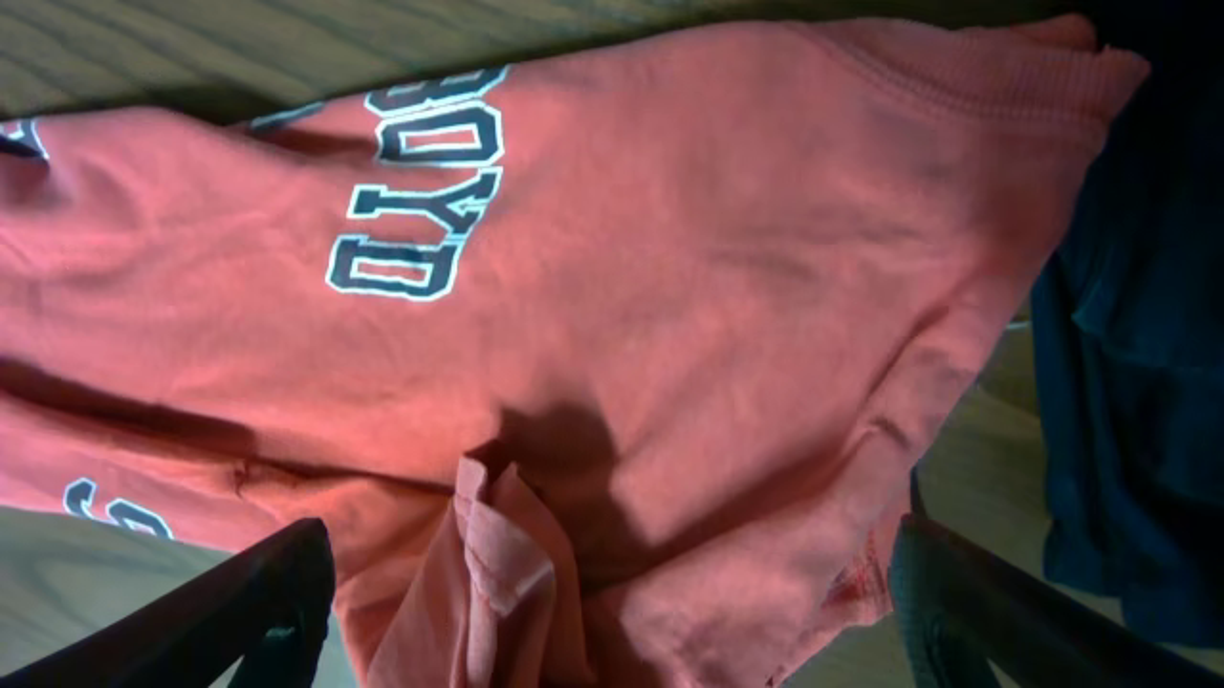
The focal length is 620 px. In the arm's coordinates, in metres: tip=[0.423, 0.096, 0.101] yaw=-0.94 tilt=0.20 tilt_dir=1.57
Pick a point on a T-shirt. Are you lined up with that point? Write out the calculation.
T-shirt: pixel (555, 314)
Going straight down, the gripper lands at: (662, 351)
Offset right in the image: about -0.035 m
Offset up in the image: about 0.010 m
Image right, in the arm's axes = (cos(yaw), sin(yaw)) = (cos(-0.94), sin(-0.94)) = (0.590, -0.808)
Image up, in the arm's axes = (-sin(yaw), cos(yaw)) = (0.808, 0.590)
Move = offset right * image right + offset up * image up = -0.035 * (0.590, -0.808) + 0.010 * (0.808, 0.590) = (-0.013, 0.034) m
Goal = tip + move = (0.423, 0.096) + (-0.013, 0.034) = (0.410, 0.130) m
Distance to move = sqrt((-0.013)^2 + 0.034^2) = 0.036 m
Lined up (within 0.02 m)? 0.036 >= 0.02, so no
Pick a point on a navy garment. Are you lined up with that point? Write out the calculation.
Navy garment: pixel (1129, 293)
Going straight down, the gripper lands at: (662, 351)
Offset right in the image: about 0.111 m
Offset up in the image: about 0.030 m
Image right, in the arm's axes = (cos(yaw), sin(yaw)) = (cos(-0.94), sin(-0.94)) = (0.590, -0.808)
Image up, in the arm's axes = (-sin(yaw), cos(yaw)) = (0.808, 0.590)
Move = offset right * image right + offset up * image up = 0.111 * (0.590, -0.808) + 0.030 * (0.808, 0.590) = (0.090, -0.072) m
Goal = tip + move = (0.423, 0.096) + (0.090, -0.072) = (0.513, 0.024) m
Distance to move = sqrt(0.090^2 + (-0.072)^2) = 0.115 m
Lined up (within 0.02 m)? 0.115 >= 0.02, so no
